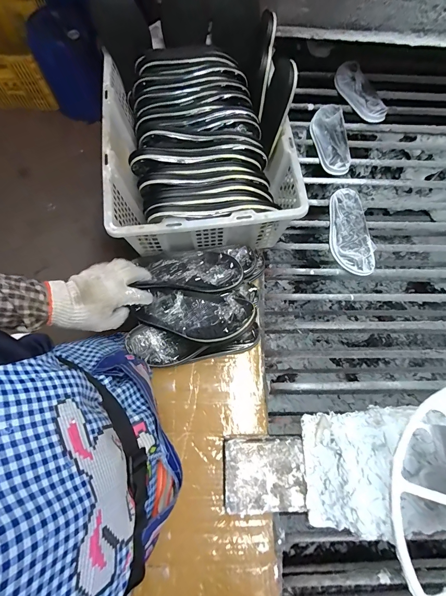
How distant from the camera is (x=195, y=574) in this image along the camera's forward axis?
0.47 meters

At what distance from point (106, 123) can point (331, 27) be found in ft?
1.78

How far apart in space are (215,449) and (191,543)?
142 mm

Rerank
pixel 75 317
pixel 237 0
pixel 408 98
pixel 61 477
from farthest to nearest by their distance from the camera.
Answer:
pixel 408 98, pixel 237 0, pixel 75 317, pixel 61 477

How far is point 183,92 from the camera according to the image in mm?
586

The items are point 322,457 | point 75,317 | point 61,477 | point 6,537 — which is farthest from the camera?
point 322,457

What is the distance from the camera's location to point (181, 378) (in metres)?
0.57

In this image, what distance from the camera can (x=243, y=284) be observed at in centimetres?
58.4

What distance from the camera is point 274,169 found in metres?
0.61

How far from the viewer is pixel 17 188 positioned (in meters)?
1.73

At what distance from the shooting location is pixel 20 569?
0.18m

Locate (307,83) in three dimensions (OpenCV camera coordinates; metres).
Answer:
(0.258, -0.652, 0.908)

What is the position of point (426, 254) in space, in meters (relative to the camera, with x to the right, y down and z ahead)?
(0.769, -0.163, 1.126)

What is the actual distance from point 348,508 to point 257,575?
0.18 m

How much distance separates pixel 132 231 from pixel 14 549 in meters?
0.41

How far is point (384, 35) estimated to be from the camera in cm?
66.7

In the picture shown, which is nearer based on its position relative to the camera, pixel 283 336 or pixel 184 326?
pixel 184 326

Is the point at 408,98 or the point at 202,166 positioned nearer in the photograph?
the point at 202,166

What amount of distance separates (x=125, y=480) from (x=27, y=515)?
11.4cm

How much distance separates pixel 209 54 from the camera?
0.61 m

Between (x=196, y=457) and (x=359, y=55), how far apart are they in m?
1.29

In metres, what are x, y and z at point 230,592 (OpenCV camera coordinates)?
(0.012, 0.461, 0.468)

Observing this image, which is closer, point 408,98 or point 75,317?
point 75,317
